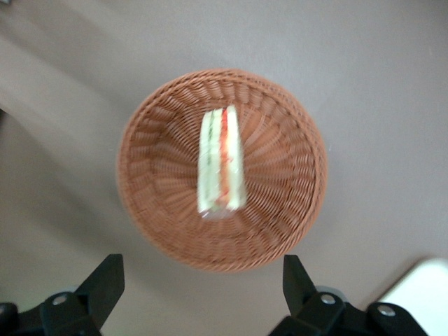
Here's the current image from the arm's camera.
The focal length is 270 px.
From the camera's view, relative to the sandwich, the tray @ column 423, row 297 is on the right.
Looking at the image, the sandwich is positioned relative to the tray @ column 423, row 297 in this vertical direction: up.
